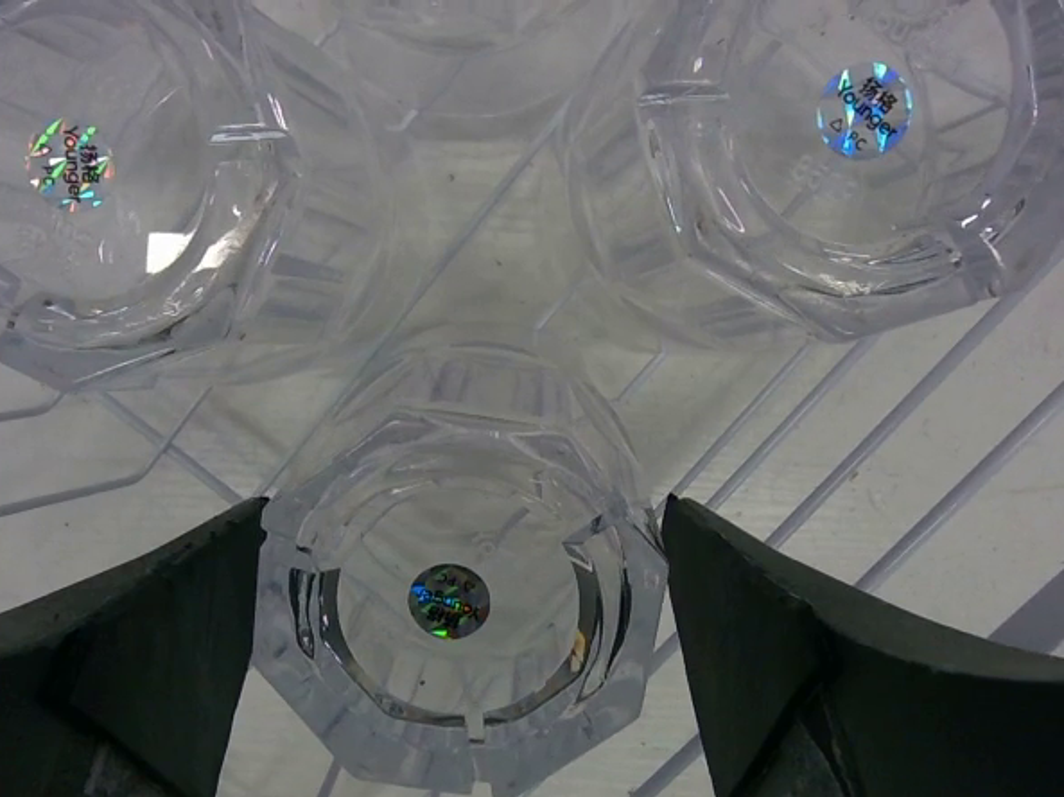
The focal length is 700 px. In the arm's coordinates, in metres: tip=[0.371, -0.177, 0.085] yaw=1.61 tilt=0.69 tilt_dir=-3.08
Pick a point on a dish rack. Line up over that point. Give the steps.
Dish rack: pixel (890, 458)
Spot straight below the gripper: (462, 552)
Gap right in the picture ≈ 0.130 m
Gap up in the picture ≈ 0.008 m
Picture right, in the arm's axes = (cos(yaw), sin(yaw)) = (cos(1.61), sin(1.61)) = (-0.039, 0.999)
Picture up, in the arm's axes = (-sin(yaw), cos(yaw)) = (-0.999, -0.039)
Move = gap right × picture right + gap up × picture up = 0.130 × (-0.039, 0.999) + 0.008 × (-0.999, -0.039) = (-0.013, 0.130) m
New position = tip + move = (0.371, -0.177) + (-0.013, 0.130) = (0.358, -0.047) m
Distance to move = √((-0.013)² + 0.130²) = 0.131 m
Lined up before moving (within 0.02 m)? 0.131 ≥ 0.02, so no
